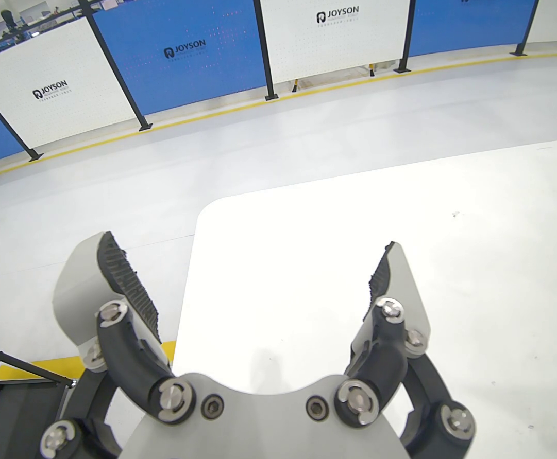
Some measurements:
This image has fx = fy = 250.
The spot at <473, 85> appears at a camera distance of 7.2 ft.
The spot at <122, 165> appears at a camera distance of 6.9 ft.
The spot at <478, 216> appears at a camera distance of 1.1 ft.
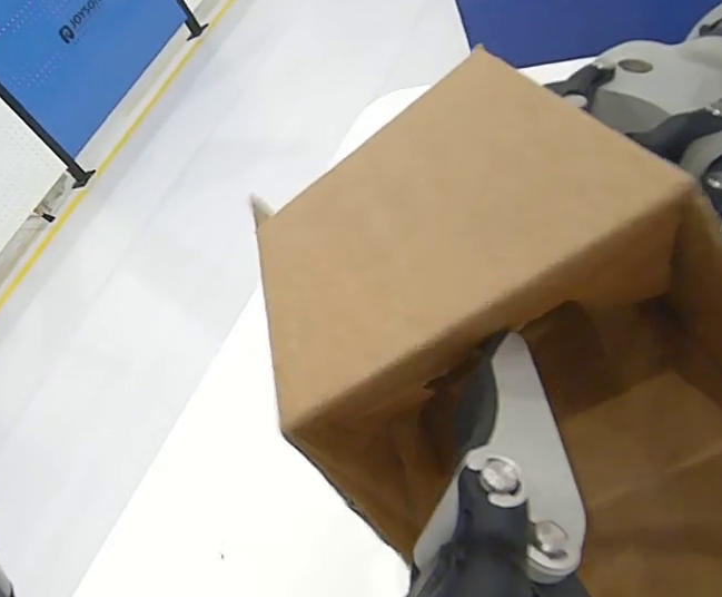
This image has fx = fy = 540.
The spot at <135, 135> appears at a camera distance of 9.6 ft.
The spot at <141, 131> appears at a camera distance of 9.5 ft.
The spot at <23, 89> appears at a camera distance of 8.4 ft.
